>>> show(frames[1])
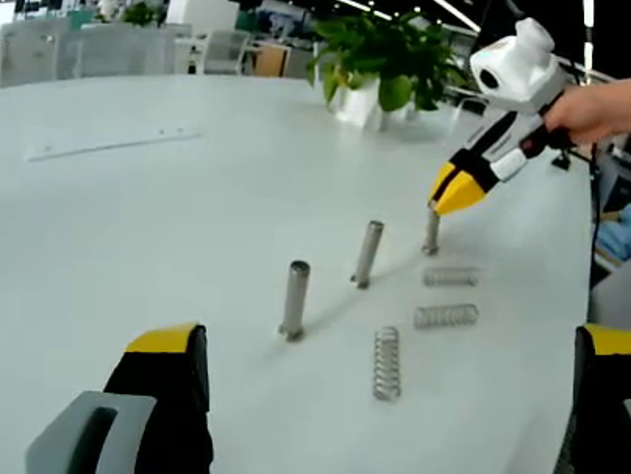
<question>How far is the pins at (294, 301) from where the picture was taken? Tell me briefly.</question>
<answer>About 0.19m.</answer>
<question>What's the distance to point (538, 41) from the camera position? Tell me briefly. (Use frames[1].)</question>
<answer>0.20m or so.</answer>
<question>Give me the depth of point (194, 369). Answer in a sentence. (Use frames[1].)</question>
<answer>That's 0.08m.</answer>
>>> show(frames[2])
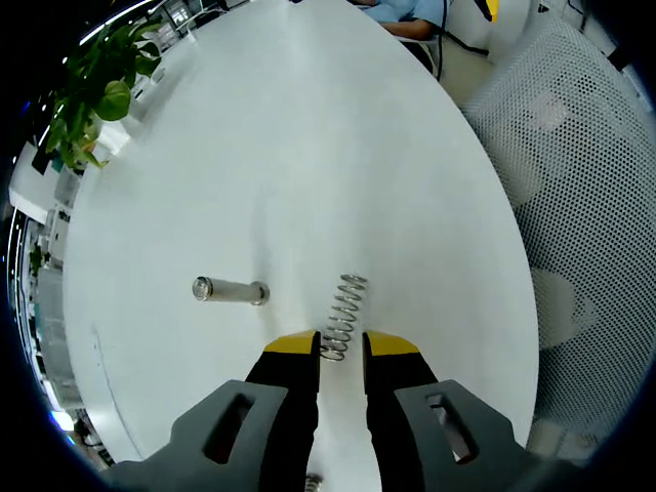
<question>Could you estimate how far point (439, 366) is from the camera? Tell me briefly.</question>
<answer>About 0.11m.</answer>
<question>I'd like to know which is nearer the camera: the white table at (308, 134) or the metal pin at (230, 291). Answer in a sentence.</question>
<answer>Pretty sure it's the metal pin.</answer>
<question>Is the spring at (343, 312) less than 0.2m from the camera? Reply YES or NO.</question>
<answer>YES</answer>
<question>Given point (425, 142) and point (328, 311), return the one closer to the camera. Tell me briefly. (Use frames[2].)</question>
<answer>Should be point (328, 311).</answer>
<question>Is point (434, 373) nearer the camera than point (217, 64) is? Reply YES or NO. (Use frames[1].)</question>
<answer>YES</answer>
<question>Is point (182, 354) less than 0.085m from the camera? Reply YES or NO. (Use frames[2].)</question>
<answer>NO</answer>
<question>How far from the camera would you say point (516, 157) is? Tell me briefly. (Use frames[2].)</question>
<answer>Somewhere near 0.13m.</answer>
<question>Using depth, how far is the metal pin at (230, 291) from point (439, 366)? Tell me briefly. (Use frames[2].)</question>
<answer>Approximately 0.13m.</answer>
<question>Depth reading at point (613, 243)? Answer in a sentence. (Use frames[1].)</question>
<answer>I'd say 0.75m.</answer>
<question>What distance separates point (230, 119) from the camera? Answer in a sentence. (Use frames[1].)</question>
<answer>Its depth is about 0.60m.</answer>
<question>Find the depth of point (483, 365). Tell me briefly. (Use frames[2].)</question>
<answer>Roughly 0.10m from the viewpoint.</answer>
